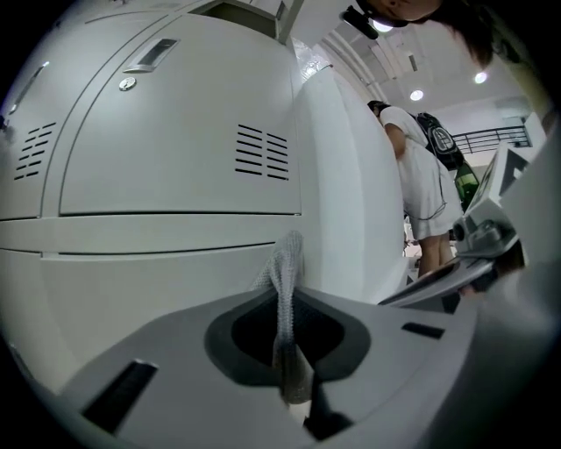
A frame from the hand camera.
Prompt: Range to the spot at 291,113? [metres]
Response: approximately 0.166 m

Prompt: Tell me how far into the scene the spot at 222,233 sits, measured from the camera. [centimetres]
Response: approximately 10.8 cm

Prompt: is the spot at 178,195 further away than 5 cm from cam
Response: yes

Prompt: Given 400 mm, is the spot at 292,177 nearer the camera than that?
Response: yes

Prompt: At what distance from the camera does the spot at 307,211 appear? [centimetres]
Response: approximately 17.0 cm

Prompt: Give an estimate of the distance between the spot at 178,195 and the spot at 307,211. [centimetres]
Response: approximately 14.2 cm

